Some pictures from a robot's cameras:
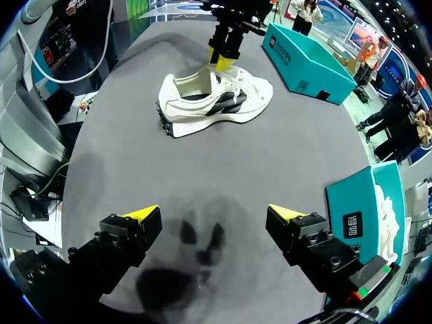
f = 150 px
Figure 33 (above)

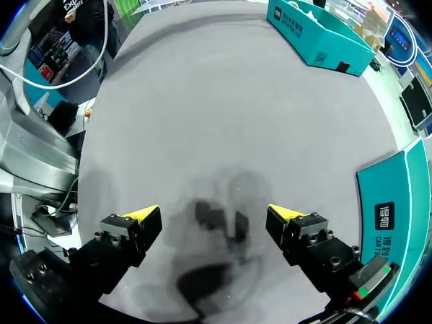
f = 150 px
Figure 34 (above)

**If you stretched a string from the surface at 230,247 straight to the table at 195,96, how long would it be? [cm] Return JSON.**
{"result_cm": 28.9}

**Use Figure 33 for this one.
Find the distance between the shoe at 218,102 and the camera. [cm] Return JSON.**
{"result_cm": 27.4}

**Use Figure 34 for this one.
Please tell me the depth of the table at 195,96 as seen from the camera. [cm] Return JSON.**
{"result_cm": 29.3}

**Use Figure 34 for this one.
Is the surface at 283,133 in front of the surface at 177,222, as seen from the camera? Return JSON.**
{"result": false}

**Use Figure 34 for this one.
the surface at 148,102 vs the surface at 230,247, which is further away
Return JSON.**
{"result": "surface at 148,102"}

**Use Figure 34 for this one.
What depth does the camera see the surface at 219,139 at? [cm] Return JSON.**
{"result_cm": 26.4}

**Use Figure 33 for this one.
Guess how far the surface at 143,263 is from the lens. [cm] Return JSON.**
{"result_cm": 20.5}

